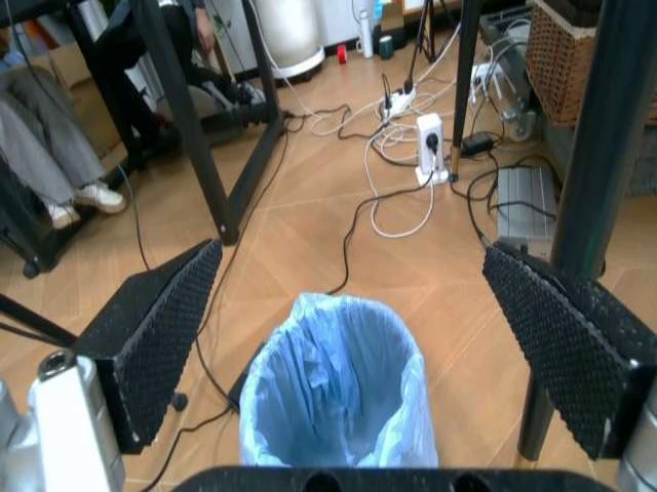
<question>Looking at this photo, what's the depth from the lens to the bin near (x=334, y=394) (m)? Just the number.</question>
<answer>0.564</answer>
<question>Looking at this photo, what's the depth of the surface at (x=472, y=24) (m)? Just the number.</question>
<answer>0.831</answer>
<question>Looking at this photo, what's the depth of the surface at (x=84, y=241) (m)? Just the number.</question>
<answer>1.465</answer>
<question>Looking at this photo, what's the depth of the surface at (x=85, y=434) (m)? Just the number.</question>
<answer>0.063</answer>
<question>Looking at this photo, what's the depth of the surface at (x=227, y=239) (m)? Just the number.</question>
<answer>1.143</answer>
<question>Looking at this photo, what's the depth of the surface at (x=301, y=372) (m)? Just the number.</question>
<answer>0.517</answer>
